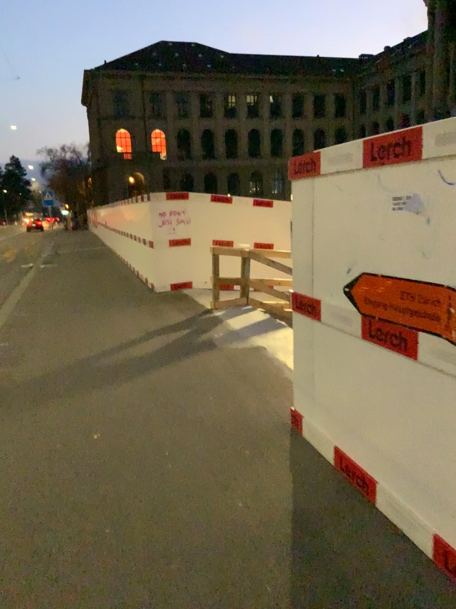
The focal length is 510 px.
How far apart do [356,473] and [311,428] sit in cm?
58

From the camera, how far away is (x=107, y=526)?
2.90 metres

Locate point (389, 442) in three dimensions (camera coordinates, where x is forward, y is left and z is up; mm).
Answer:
(2812, -902, -802)

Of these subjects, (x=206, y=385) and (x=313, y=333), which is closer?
(x=313, y=333)

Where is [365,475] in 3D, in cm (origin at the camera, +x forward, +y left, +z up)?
(310, -85, -109)

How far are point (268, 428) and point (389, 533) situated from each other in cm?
148

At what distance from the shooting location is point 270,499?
122 inches

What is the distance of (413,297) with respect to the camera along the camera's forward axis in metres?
2.47

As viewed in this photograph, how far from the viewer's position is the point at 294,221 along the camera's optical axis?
142 inches

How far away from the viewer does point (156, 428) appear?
4.16 m

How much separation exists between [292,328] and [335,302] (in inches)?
25.6

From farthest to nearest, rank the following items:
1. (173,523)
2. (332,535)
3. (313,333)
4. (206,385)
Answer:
(206,385) > (313,333) > (173,523) > (332,535)

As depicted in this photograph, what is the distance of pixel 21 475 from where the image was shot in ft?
11.6

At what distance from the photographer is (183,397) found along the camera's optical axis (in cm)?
474

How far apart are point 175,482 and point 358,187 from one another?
7.15 feet

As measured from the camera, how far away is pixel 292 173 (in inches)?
138

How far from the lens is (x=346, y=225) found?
3055 millimetres

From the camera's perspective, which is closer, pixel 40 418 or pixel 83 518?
pixel 83 518

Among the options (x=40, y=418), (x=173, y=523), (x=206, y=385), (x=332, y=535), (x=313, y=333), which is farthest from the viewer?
(x=206, y=385)

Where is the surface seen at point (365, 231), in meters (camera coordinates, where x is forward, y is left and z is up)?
(2.86, -0.78, 0.38)

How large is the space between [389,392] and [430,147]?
1283mm

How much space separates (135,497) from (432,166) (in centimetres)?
254
